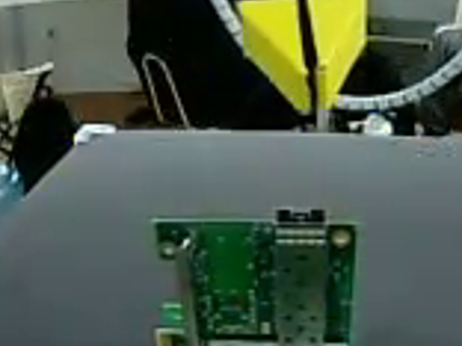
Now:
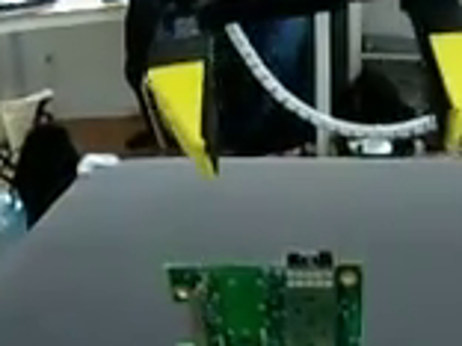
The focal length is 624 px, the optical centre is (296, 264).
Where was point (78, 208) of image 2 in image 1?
[72, 175]
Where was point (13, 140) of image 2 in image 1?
[12, 112]
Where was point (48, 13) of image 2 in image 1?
out of view
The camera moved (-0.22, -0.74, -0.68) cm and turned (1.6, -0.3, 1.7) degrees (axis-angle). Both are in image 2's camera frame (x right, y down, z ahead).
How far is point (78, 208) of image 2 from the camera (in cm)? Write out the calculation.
Same point in image 1: (72, 175)
Lens distortion: too large to triangulate
Depth by eye ≈ 58.3 cm
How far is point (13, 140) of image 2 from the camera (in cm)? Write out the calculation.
Same point in image 1: (12, 112)
Lens distortion: too large to triangulate
Depth by eye ≈ 201.3 cm
